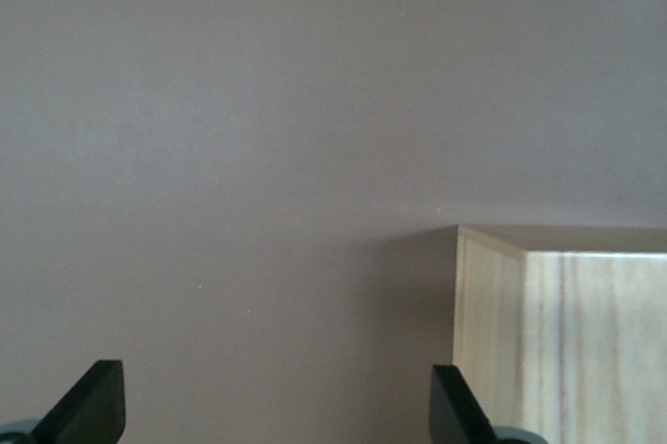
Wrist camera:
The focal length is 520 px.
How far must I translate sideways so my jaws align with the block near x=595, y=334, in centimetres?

Right: 23.7 cm.

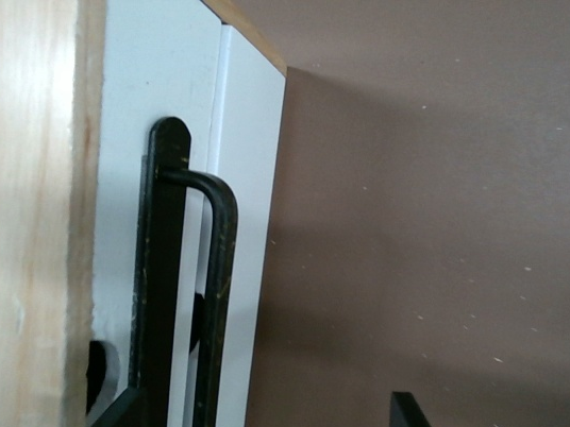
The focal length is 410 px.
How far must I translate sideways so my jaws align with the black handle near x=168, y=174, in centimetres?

Left: 4.2 cm.

